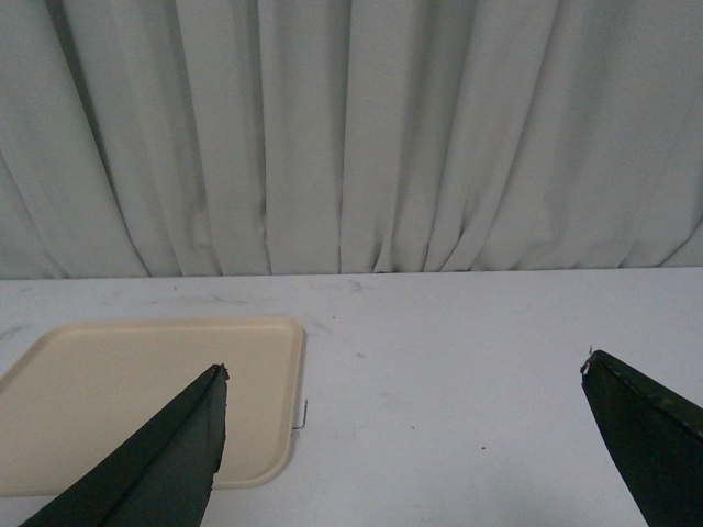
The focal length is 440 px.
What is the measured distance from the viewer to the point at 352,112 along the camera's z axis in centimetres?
49.2

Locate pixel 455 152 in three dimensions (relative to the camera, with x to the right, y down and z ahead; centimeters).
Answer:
(12.4, -14.0, 52.3)

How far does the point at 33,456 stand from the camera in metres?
0.39

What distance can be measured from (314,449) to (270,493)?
5.4 centimetres

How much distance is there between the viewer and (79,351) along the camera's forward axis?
20.18 inches

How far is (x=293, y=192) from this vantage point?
0.56 metres

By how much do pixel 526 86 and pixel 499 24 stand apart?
0.07 m

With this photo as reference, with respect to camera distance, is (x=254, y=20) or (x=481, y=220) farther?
(x=481, y=220)

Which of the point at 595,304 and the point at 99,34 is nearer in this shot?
the point at 99,34

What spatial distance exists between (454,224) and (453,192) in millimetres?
52

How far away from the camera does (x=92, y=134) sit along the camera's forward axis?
52.9cm

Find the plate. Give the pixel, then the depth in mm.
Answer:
(144, 396), 452 mm

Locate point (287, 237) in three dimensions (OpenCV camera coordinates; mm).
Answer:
(-90, -43, 609)

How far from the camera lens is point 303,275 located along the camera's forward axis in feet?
2.17

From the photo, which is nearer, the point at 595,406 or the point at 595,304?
the point at 595,406

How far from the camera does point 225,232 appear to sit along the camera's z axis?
602mm

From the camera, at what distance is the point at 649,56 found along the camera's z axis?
1.560ft

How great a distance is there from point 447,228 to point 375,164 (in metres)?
0.14
